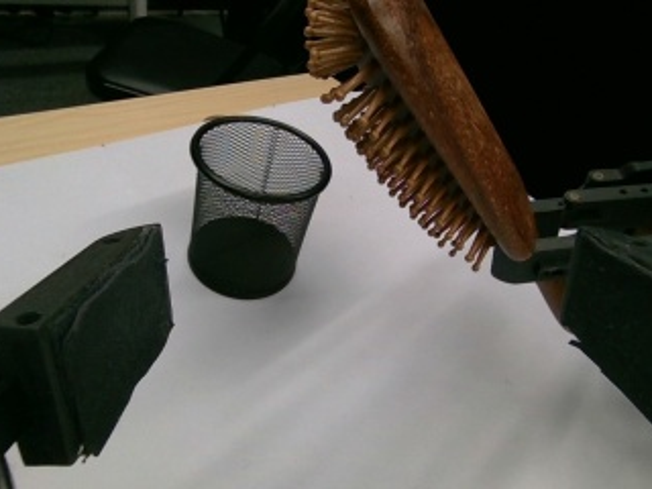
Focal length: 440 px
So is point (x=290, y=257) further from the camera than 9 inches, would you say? Yes.
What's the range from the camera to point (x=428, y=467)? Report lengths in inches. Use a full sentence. Point (x=428, y=467) appears at a camera distance of 10.6 inches.
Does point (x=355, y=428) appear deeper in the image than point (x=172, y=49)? No.
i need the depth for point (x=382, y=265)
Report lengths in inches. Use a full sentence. In this image, the depth of point (x=382, y=265) is roughly 15.2 inches.
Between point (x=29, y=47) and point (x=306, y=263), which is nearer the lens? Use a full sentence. The nearer to the camera, of point (x=306, y=263) and point (x=29, y=47), is point (x=306, y=263).
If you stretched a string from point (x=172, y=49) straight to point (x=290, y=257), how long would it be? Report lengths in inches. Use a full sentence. Point (x=172, y=49) and point (x=290, y=257) sit about 36.1 inches from each other.
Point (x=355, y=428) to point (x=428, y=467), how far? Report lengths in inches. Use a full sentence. Point (x=355, y=428) and point (x=428, y=467) sit about 2.0 inches from each other.
